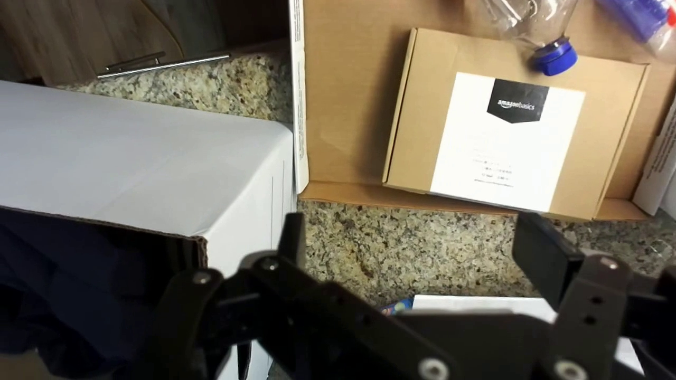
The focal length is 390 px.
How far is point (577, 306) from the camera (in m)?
0.089
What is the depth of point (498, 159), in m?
0.409
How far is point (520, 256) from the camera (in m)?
0.157
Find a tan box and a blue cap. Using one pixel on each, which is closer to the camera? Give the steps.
Tan box: pixel (508, 136), depth ≈ 39.9 cm
Blue cap: pixel (555, 58), depth ≈ 35.8 cm
Comparison: 35.8 < 39.9
Answer: blue cap
